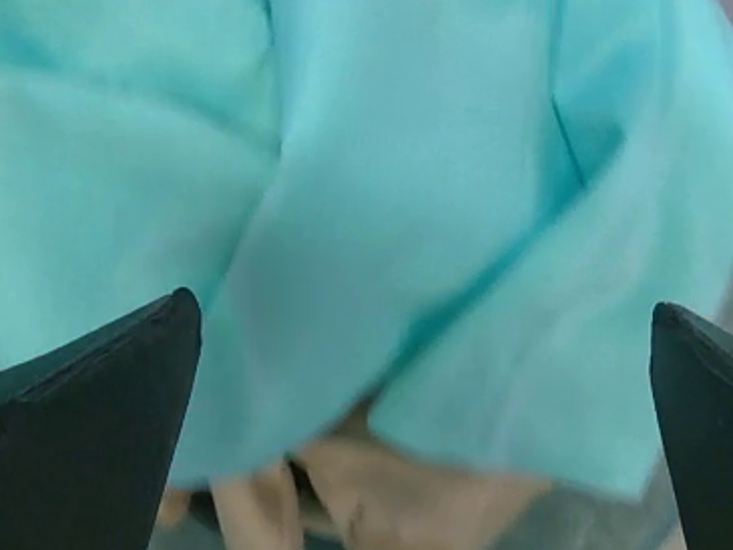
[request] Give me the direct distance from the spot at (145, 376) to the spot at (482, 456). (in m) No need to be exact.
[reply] approx. 0.12 meters
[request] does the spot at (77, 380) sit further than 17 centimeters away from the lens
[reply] no
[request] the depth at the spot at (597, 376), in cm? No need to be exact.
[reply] approx. 23 centimeters
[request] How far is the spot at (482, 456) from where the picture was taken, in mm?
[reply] approx. 224 millimeters
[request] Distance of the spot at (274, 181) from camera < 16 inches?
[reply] yes
